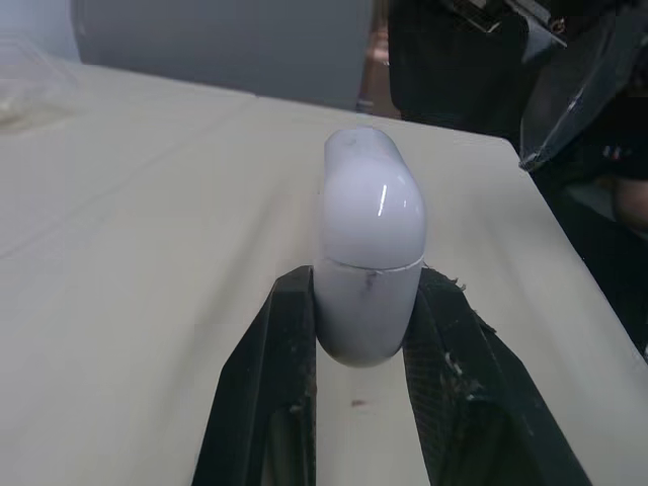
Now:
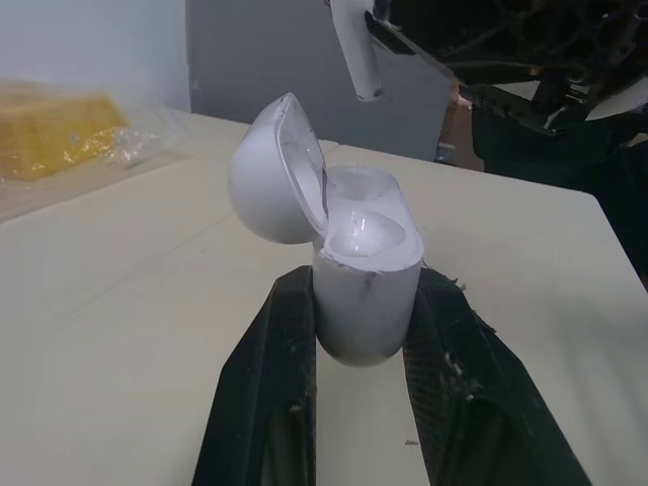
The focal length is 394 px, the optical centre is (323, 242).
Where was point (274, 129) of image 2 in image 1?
moved
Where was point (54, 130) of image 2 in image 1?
out of view
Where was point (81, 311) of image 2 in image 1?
out of view
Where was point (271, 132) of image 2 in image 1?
moved
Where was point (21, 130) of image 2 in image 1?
out of view
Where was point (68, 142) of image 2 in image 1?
out of view
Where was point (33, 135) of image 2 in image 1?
out of view
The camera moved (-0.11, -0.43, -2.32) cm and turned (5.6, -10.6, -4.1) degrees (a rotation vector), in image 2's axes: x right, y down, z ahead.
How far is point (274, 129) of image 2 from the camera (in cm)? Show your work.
Same point in image 1: it moved, so can't triangulate
Depth by eye ≈ 6.9 cm
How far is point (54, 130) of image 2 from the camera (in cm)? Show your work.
Same point in image 1: out of view, so can't triangulate
Depth by eye ≈ 39.7 cm
